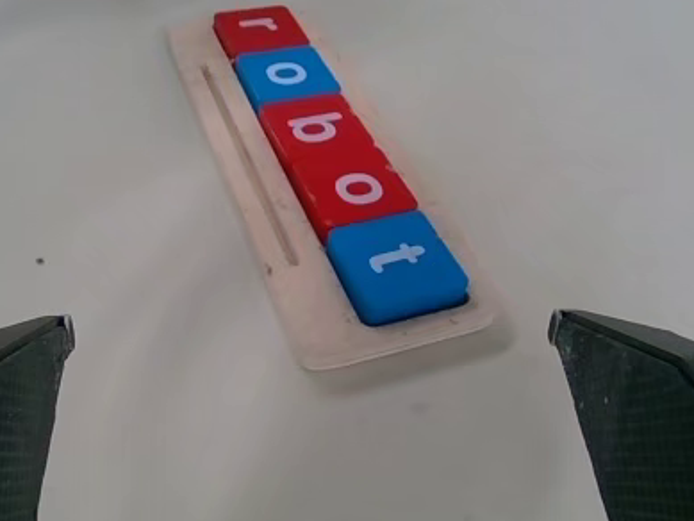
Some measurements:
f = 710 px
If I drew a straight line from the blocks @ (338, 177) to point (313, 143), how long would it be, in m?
0.018 meters
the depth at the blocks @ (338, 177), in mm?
221 millimeters
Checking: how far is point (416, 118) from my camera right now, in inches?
9.7 inches
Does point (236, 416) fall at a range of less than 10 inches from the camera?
yes
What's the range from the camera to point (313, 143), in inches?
9.1 inches
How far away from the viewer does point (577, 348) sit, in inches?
4.1 inches
